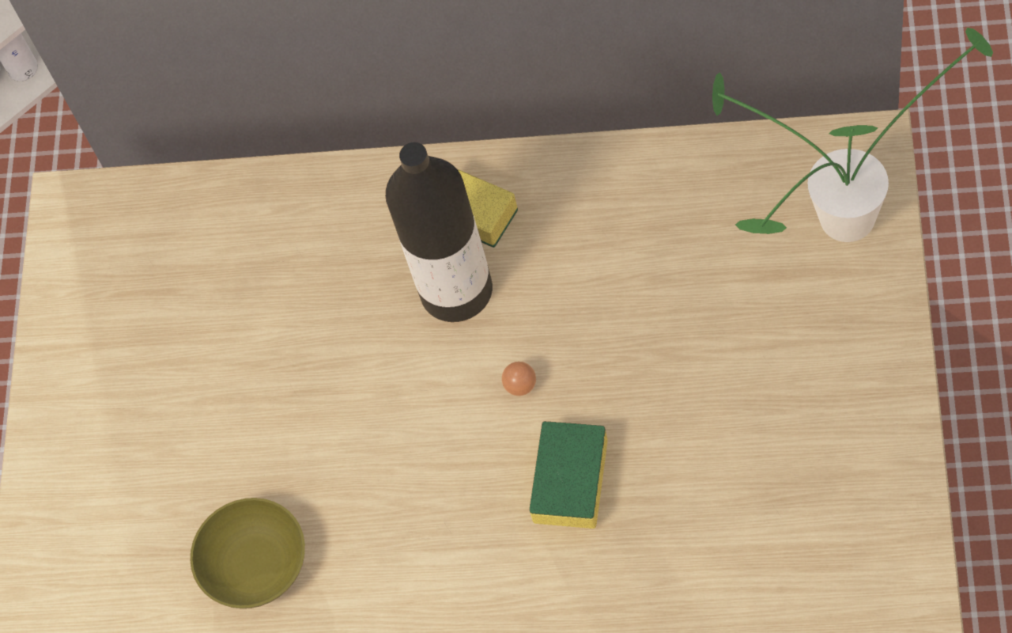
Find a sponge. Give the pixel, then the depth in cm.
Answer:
(568, 475), 250.1 cm

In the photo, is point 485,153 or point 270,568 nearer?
point 270,568

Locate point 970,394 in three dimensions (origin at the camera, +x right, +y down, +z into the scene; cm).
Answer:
(69.8, 11.7, 337.8)

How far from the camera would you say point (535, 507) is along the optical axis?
8.166ft

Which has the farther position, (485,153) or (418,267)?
(485,153)

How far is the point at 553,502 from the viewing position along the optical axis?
2489 millimetres

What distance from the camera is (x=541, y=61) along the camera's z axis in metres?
2.934

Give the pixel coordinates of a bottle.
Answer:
(439, 235)

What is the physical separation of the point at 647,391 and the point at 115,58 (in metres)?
0.864

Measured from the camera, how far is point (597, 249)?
2668 millimetres

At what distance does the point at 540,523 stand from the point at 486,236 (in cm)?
36.5

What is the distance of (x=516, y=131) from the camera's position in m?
3.088

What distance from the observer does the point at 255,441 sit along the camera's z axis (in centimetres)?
261.1

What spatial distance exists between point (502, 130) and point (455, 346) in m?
0.538

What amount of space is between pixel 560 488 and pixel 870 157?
52.5 centimetres

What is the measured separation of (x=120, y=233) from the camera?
2.764 metres

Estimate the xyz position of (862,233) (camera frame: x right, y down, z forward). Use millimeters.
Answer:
(414, -96, 2612)

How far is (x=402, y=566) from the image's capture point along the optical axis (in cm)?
251.7
